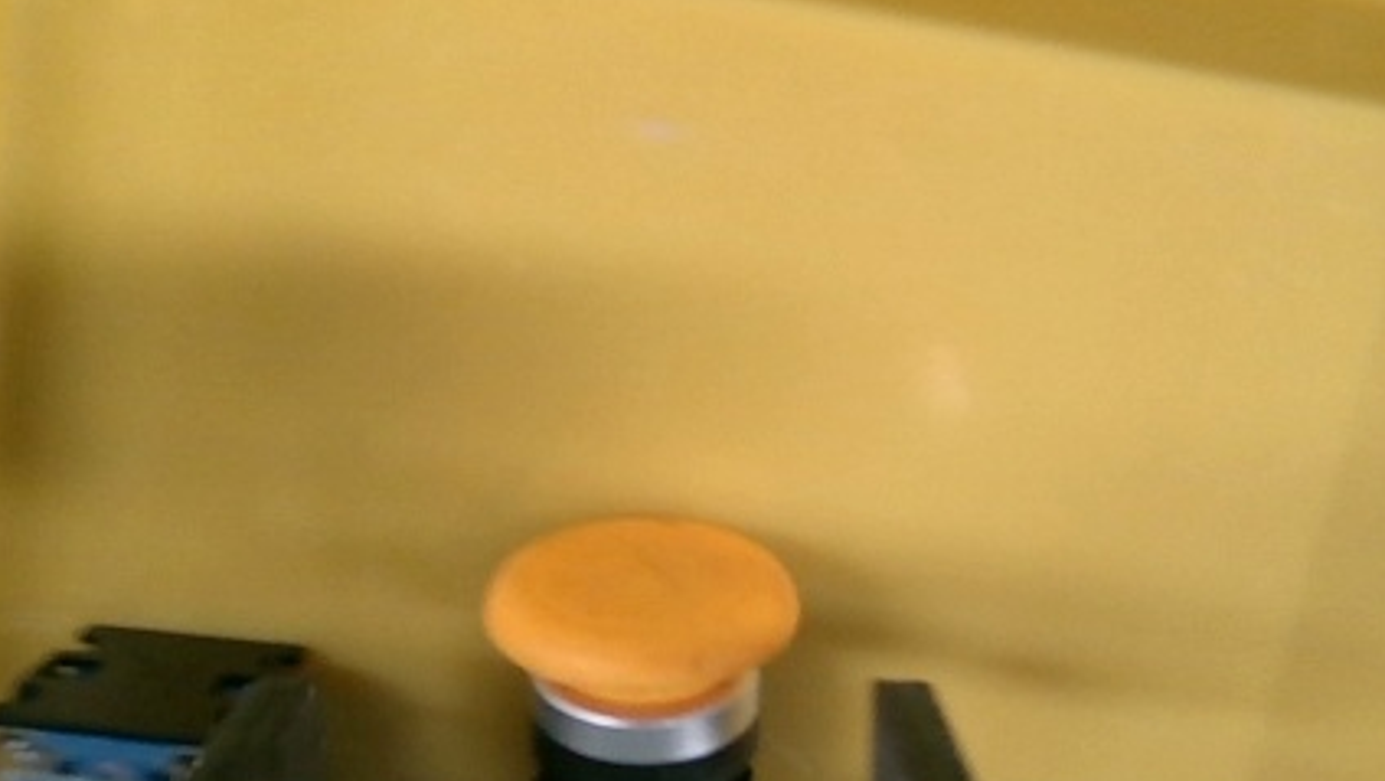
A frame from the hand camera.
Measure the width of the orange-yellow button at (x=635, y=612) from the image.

38 mm

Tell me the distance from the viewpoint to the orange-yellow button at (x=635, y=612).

151 mm

